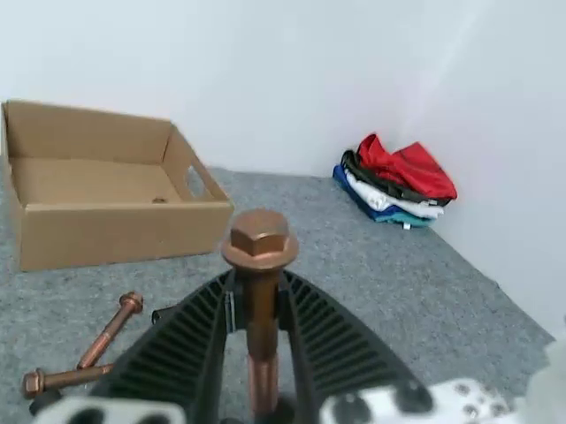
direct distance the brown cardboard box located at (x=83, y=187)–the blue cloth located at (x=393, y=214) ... 48.8 cm
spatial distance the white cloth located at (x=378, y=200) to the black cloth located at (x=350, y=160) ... 11.0 cm
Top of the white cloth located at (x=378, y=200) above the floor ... 4.7 cm
